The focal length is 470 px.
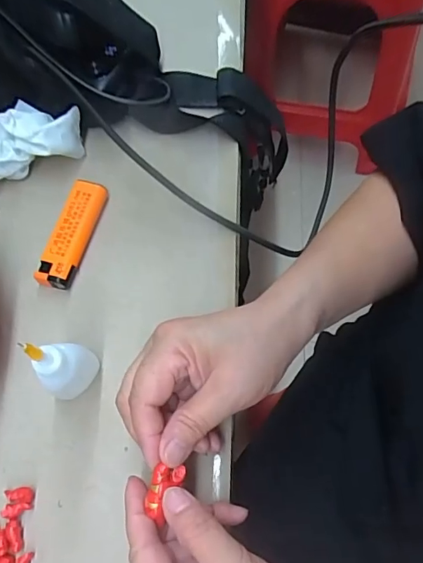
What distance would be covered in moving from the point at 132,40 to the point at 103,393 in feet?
0.828

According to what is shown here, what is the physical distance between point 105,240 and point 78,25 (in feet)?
0.467

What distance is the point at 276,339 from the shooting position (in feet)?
0.833

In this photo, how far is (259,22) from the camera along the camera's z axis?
901 mm

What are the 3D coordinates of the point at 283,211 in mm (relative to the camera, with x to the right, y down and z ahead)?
(166, -137, 1101)

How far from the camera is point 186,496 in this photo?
0.226 m

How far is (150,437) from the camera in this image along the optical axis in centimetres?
23.6

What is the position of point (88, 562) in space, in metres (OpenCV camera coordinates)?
(-0.074, 0.173, 0.254)

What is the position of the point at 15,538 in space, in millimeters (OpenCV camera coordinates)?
(-118, 158, 258)

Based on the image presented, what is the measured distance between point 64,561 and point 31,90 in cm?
31.5

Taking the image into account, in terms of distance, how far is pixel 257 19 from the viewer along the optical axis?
898 millimetres

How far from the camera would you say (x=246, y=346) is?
9.67 inches

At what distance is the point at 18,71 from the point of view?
1.140 ft

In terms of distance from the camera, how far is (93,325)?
31.6 cm

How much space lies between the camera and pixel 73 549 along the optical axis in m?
0.258

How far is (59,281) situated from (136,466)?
133mm

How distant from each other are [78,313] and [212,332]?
4.53 inches

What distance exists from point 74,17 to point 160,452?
29.0 centimetres
